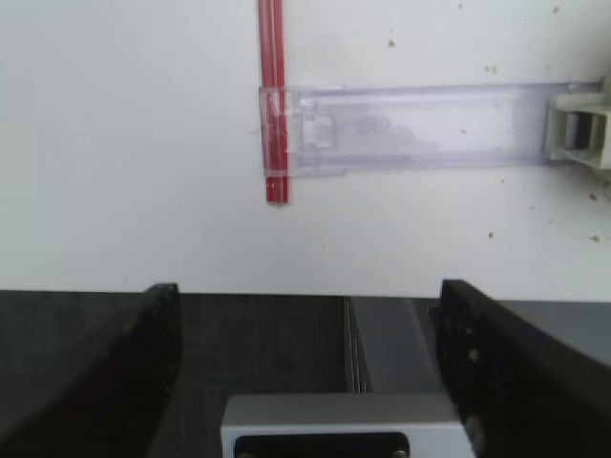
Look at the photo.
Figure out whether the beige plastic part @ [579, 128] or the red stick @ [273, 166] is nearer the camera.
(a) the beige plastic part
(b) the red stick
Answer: (a)
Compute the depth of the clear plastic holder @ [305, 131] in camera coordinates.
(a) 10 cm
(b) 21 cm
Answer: (b)
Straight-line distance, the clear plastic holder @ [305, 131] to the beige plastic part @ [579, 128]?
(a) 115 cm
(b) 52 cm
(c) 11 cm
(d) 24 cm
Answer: (c)
